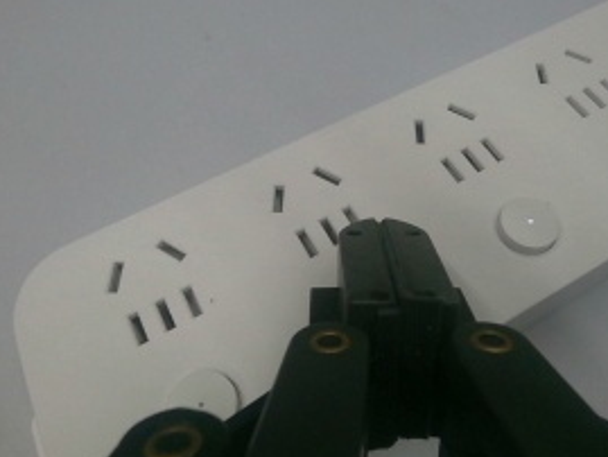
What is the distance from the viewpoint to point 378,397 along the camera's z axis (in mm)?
74

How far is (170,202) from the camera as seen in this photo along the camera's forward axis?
0.124 m

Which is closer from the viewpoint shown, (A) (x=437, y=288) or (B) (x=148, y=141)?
(A) (x=437, y=288)

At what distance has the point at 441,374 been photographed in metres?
0.071

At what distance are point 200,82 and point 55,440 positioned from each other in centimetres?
12.9

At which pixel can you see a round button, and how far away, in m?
(530, 225), 0.115 m

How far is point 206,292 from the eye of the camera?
4.42 inches

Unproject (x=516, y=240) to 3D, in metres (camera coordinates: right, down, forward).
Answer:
(0.050, 0.003, 0.113)

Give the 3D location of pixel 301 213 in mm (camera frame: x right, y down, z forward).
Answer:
(0, -4, 121)

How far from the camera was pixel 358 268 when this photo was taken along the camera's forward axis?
0.081 meters

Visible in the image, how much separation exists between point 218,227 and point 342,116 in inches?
2.96

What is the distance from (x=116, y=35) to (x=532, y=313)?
182mm

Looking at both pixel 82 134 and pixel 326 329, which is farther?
pixel 82 134

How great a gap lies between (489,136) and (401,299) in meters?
0.075

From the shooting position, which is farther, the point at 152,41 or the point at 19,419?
the point at 152,41

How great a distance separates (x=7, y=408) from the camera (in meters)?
0.133

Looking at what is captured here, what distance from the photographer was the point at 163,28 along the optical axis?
19.9 cm

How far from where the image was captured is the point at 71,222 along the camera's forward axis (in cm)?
15.9
